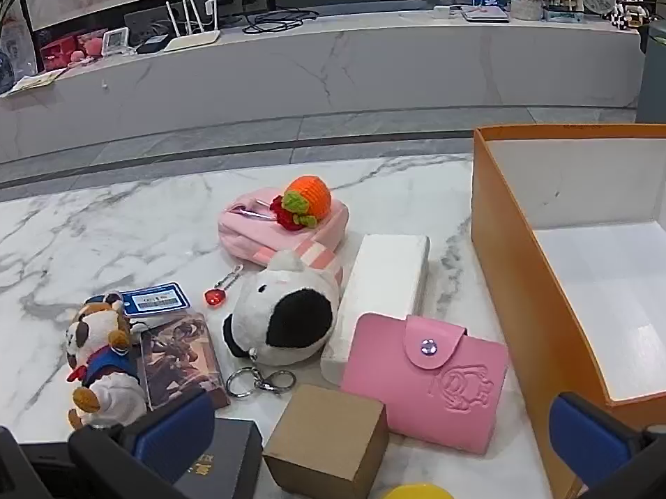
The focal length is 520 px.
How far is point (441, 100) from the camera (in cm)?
172.0
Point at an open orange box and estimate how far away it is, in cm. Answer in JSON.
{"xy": [533, 303], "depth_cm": 31.7}
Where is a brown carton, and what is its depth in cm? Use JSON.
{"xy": [327, 442], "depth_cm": 28.6}
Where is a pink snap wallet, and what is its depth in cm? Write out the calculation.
Pixel: (428, 380)
Opposite edges: (348, 358), (499, 399)
Size in pixels = sqrt((499 - 348)^2 + (399 - 358)^2) = 156 px
Physical size: about 9.9 cm
Distance = focal length * physical size / size in pixels = 520 * 9.9 / 156 = 33.0 cm
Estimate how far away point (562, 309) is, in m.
0.264
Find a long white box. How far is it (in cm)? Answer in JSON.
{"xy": [386, 268], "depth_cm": 42.7}
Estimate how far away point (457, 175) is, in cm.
59.4
